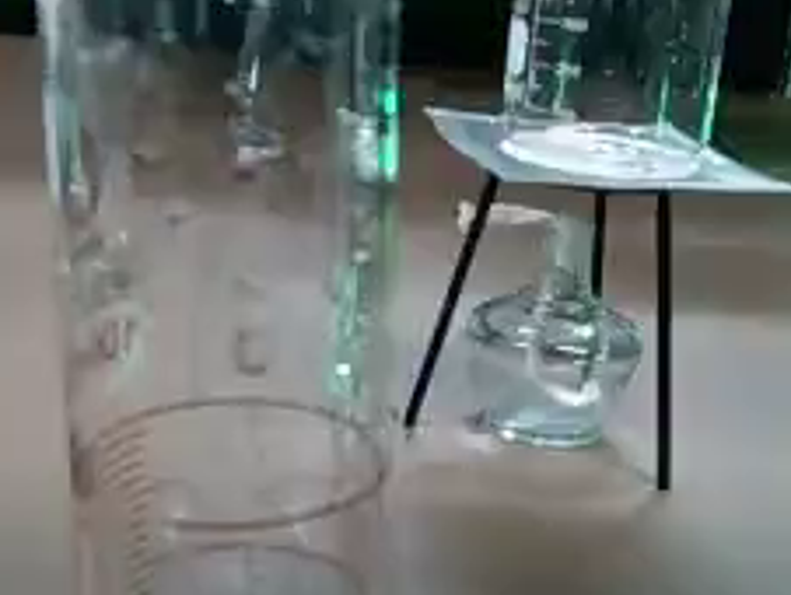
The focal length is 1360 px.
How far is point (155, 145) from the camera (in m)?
0.11
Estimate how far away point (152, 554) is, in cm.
12.2
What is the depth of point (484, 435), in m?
0.60
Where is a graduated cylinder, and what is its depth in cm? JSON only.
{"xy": [222, 334], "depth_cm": 11.6}
